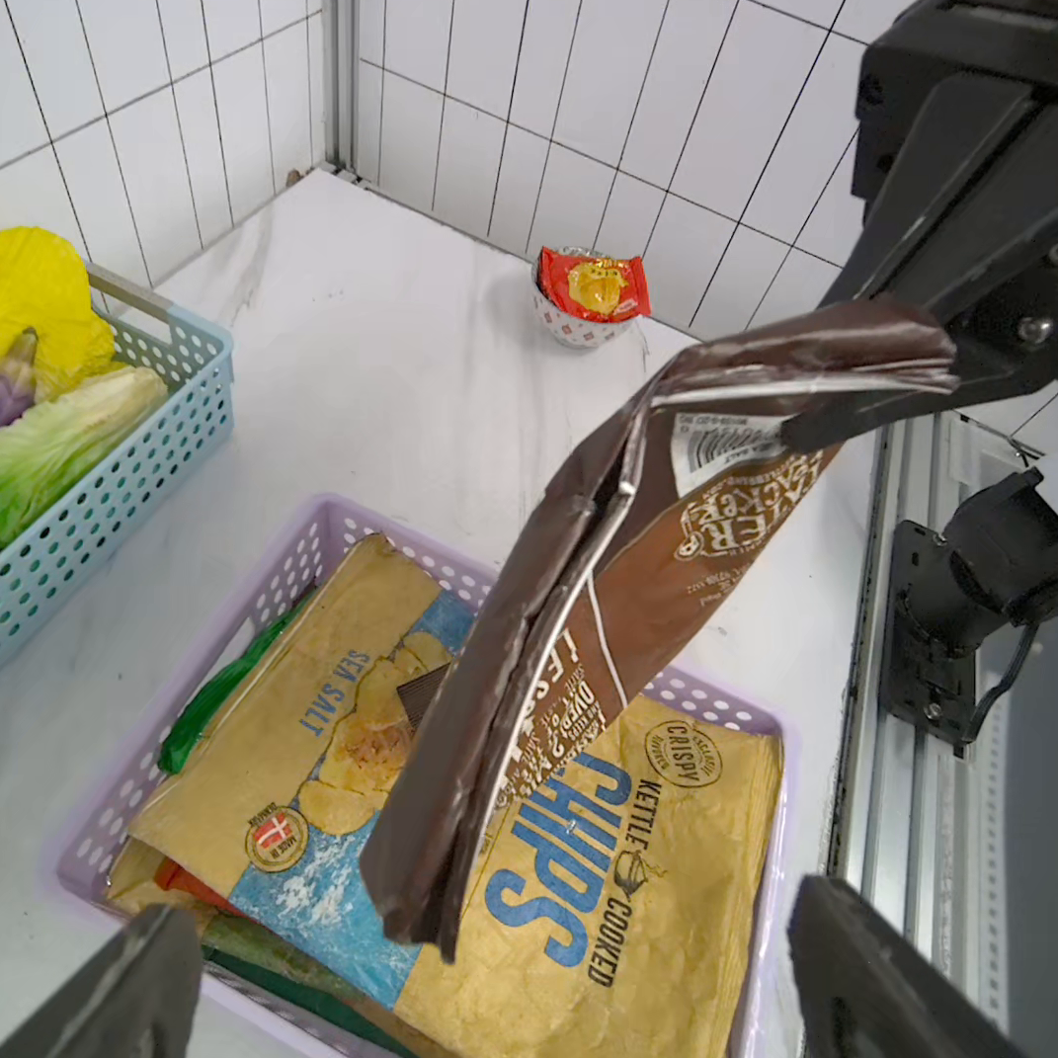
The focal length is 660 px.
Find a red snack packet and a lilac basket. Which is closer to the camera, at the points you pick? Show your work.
Red snack packet: pixel (597, 288), depth ≈ 64.7 cm
Lilac basket: pixel (307, 548), depth ≈ 44.4 cm
Compare the depths: 44.4 < 64.7
Closer: lilac basket
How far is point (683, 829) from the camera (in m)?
0.359
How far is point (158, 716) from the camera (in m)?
0.346
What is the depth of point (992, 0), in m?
0.156
